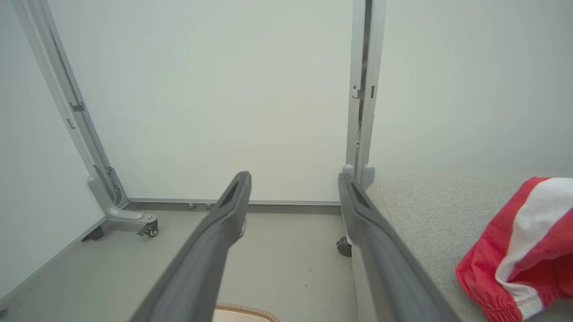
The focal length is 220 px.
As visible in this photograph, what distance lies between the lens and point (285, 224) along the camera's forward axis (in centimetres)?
85.5

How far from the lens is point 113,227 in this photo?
0.910 metres

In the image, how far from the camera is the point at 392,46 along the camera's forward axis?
1.994 ft

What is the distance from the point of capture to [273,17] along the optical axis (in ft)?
2.019

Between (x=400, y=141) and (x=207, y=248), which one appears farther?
(x=400, y=141)

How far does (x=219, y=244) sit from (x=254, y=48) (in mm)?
688

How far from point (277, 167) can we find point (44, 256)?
78.8cm

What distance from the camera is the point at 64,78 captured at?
2.389 ft

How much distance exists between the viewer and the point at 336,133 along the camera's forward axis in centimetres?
73.5

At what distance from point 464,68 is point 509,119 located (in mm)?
223

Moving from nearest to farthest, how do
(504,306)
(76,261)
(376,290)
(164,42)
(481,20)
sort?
1. (376,290)
2. (504,306)
3. (481,20)
4. (164,42)
5. (76,261)

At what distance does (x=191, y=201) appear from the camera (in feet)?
3.070

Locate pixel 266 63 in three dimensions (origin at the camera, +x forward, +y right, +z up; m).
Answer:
(0.669, -0.058, 0.297)

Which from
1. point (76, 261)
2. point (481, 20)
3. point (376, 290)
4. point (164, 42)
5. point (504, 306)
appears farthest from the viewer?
point (76, 261)

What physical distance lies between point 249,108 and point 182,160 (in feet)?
1.154

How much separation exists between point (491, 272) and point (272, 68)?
0.658m

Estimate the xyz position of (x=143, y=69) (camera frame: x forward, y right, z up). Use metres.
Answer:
(0.717, -0.470, 0.304)

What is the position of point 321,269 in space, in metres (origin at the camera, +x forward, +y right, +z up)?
(0.664, 0.110, -0.334)

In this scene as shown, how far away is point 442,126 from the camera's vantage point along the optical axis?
676mm

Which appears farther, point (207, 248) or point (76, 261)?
point (76, 261)

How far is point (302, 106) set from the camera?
712 millimetres

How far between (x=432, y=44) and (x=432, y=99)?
6.06 inches

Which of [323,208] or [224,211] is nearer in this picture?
[224,211]
